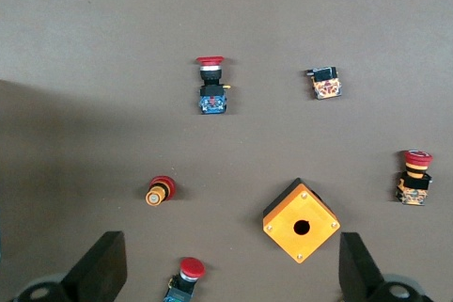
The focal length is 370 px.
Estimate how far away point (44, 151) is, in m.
0.523
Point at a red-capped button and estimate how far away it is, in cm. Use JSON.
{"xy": [192, 266], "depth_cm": 53.0}
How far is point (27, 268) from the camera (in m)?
0.546
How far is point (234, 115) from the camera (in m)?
0.520
